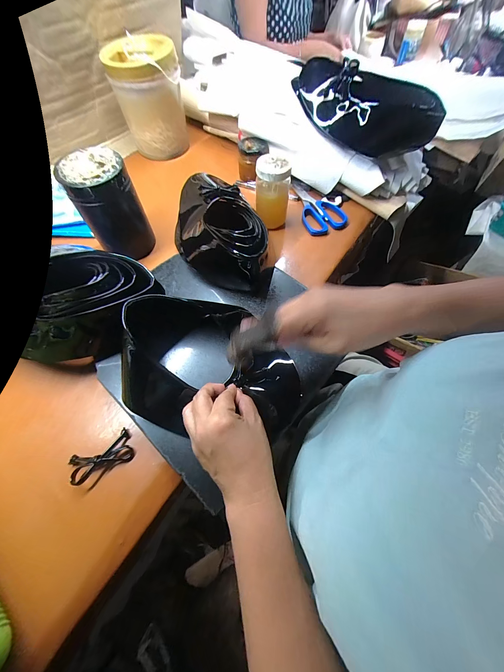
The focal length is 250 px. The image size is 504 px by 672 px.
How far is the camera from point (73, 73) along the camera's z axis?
19.53 inches

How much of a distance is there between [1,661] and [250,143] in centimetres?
76.5

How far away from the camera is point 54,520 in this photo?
0.950ft

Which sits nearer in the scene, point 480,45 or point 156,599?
point 156,599

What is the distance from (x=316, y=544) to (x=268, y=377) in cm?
17.9

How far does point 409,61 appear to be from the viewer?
39.01 inches

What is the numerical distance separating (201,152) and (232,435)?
0.702 meters

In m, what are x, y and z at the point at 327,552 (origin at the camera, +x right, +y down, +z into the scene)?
(0.056, 0.159, 0.186)

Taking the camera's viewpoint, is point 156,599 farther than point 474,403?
Yes

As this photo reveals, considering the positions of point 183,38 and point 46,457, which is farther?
point 183,38

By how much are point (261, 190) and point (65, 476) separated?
0.514 metres

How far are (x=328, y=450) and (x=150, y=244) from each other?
46.4 centimetres

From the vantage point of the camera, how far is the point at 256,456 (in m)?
0.251

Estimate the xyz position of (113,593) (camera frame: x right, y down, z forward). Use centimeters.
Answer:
(-17.1, 31.6, 31.2)

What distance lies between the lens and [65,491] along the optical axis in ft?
0.996

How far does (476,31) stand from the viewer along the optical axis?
0.990 meters

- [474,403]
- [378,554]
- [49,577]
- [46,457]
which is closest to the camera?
[378,554]

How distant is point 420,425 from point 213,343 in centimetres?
26.2

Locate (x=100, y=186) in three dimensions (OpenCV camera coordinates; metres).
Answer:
(-0.211, -0.209, 0.354)

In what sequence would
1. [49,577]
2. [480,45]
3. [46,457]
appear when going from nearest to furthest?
[49,577] → [46,457] → [480,45]

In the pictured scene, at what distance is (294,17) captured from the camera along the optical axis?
912 mm

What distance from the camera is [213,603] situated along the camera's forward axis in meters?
0.760

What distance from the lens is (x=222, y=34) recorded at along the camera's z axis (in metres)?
0.575
